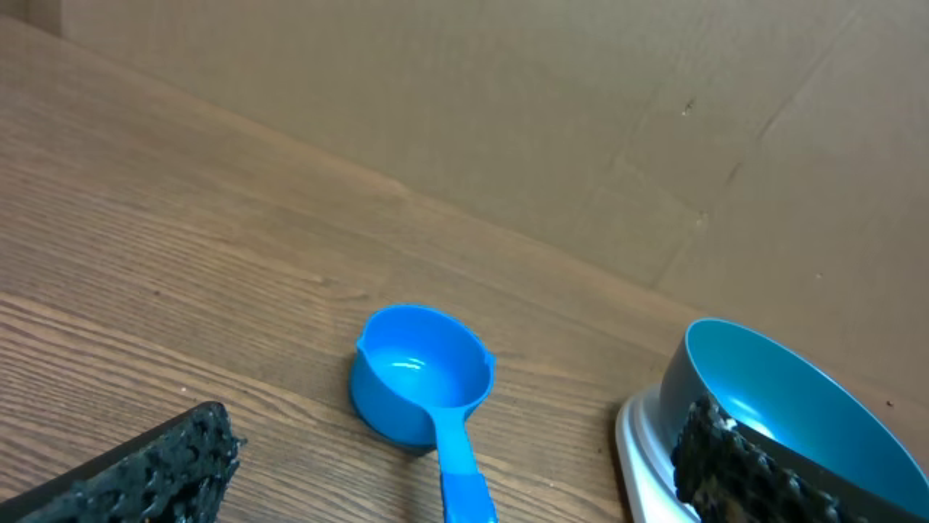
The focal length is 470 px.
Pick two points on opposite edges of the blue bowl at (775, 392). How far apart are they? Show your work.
True size: about 16.9 cm
Opposite edges: (665, 375), (895, 437)
Size in pixels = sqrt((895 - 665)^2 + (437 - 375)^2) = 238 px
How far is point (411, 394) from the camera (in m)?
0.317
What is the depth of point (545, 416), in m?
0.361
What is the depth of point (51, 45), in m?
0.523
